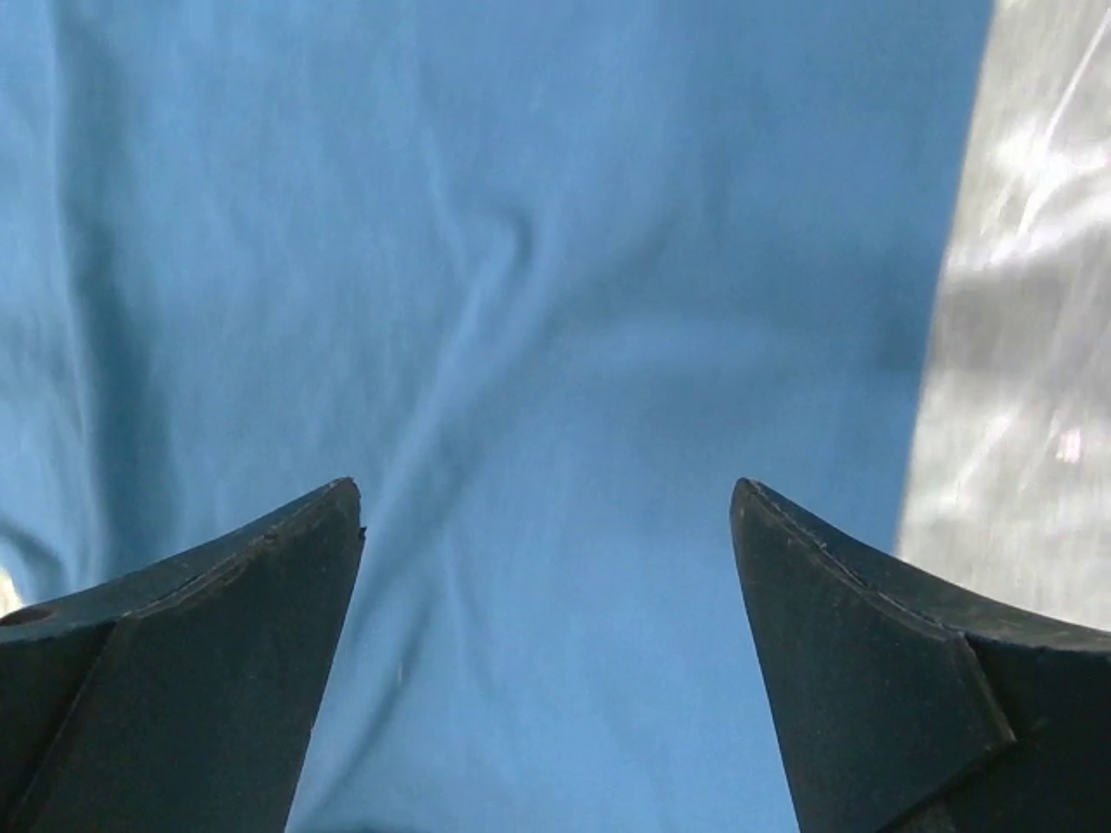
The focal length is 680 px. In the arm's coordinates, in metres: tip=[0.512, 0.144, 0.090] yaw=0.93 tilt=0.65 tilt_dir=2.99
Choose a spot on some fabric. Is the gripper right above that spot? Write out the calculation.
Fabric: at (558, 268)
Spot straight below the gripper: (627, 408)
Gap right in the image ≈ -0.022 m
Gap up in the image ≈ 0.042 m
Image right, in the arm's axes = (cos(yaw), sin(yaw)) = (cos(0.93), sin(0.93)) = (0.598, 0.802)
Image up, in the arm's axes = (-sin(yaw), cos(yaw)) = (-0.802, 0.598)
Move = gap right × image right + gap up × image up = -0.022 × (0.598, 0.802) + 0.042 × (-0.802, 0.598) = (-0.047, 0.007) m
Target = tip + move = (0.512, 0.144) + (-0.047, 0.007) = (0.465, 0.151) m
Distance to move = √((-0.047)² + 0.007²) = 0.048 m
Lined up (within 0.02 m)? 0.048 ≥ 0.02, so no
